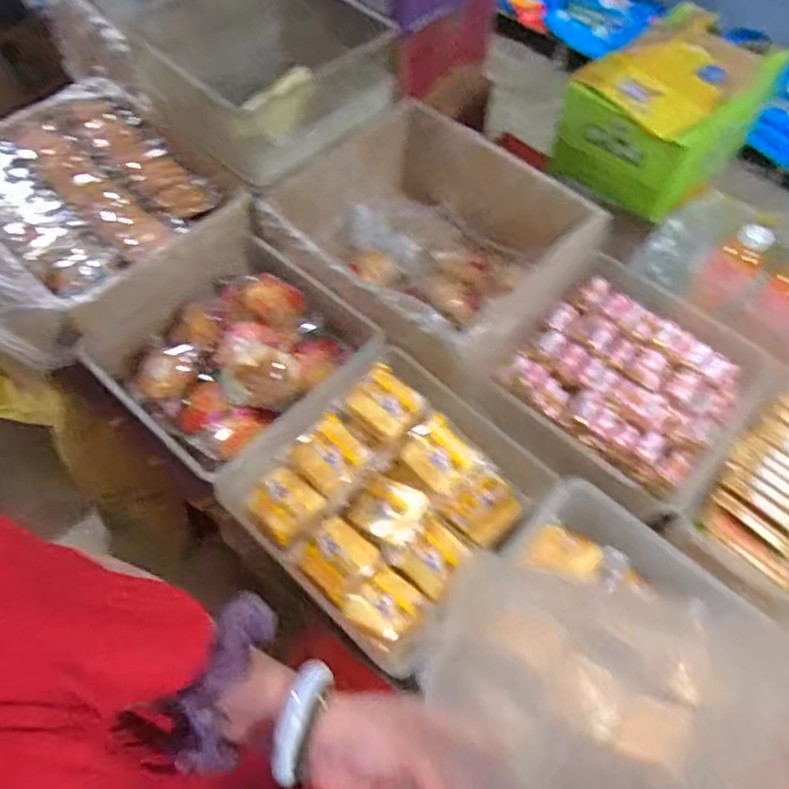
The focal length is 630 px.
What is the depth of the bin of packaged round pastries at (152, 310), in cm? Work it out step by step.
Endpoints: (142, 261), (307, 427)
Actual size ~ 31.6 cm
Size in the image = sqrt((307 - 142)**2 + (427 - 261)**2) = 234 px
Distance from the camera = focal length * actual size / size in the image = 630 * 31.6 / 234 = 85.1 cm
